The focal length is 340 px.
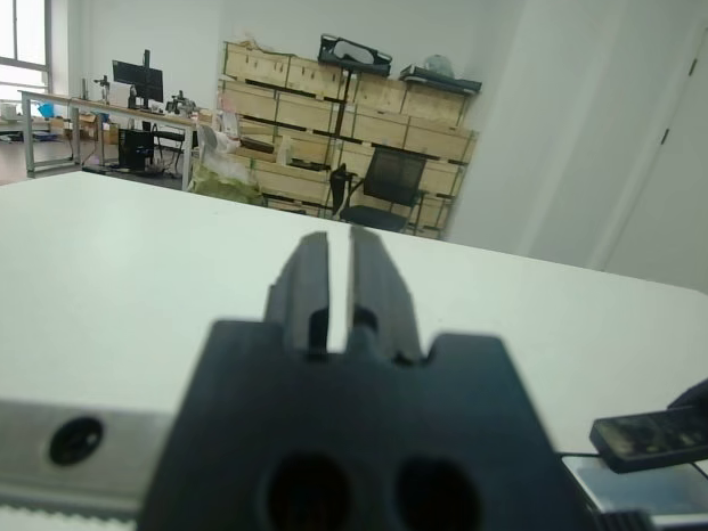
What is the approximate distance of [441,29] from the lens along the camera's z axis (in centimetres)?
287.8

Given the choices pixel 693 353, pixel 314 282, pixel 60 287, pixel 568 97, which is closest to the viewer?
pixel 314 282

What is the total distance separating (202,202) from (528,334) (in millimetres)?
572

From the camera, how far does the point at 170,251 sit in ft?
1.313

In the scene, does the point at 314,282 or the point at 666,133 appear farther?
the point at 666,133

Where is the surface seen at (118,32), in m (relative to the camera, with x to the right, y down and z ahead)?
(-2.665, -2.641, 3.607)

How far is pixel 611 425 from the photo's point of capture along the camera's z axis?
0.187 metres

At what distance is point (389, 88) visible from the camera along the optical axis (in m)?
2.871

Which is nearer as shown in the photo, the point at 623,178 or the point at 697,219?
the point at 697,219

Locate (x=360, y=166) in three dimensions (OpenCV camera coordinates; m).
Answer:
(0.060, -0.895, 3.052)

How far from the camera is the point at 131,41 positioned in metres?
3.598

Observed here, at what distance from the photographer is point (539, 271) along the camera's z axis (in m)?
0.650

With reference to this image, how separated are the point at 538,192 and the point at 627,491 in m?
2.611

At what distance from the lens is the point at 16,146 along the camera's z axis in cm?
357.1

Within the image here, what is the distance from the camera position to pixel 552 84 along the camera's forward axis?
2.315 m

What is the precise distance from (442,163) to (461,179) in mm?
204

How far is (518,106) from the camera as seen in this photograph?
2.428 metres

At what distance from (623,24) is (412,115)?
142.8cm

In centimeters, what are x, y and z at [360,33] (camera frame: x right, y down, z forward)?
(5.8, -202.4, 292.6)

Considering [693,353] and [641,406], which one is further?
[693,353]

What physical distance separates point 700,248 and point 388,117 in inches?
87.70

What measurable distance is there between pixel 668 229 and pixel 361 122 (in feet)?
7.436

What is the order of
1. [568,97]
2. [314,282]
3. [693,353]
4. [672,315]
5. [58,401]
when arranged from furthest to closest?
[568,97] → [672,315] → [693,353] → [58,401] → [314,282]
